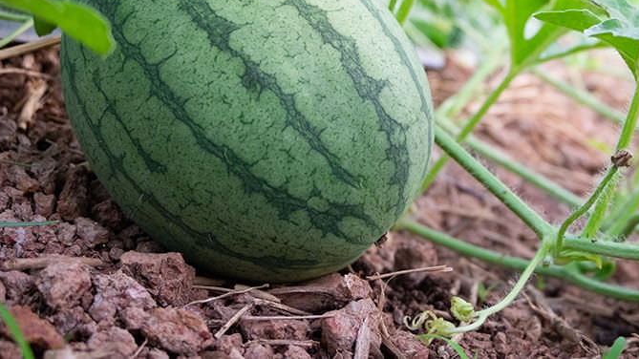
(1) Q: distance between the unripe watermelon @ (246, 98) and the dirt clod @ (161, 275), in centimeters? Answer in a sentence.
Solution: The distance from the unripe watermelon @ (246, 98) to the dirt clod @ (161, 275) is 9.6 centimeters.
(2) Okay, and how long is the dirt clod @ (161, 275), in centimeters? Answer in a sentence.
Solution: The longest measurement of the dirt clod @ (161, 275) is around 3.8 centimeters.
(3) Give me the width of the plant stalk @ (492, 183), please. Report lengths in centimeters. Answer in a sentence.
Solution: Width-wise, the plant stalk @ (492, 183) comes in at 0.8 centimeters.
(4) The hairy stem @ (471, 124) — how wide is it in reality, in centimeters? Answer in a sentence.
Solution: The true width of the hairy stem @ (471, 124) is 0.6 centimeters.
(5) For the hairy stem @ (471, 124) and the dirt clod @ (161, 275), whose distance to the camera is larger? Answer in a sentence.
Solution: When the hairy stem @ (471, 124) and the dirt clod @ (161, 275) are compared by camera distance, the farther is the hairy stem.
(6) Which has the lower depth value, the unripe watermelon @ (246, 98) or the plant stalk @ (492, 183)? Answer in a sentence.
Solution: Of the two, the unripe watermelon @ (246, 98) and the plant stalk @ (492, 183), the one nearest the camera is the unripe watermelon.
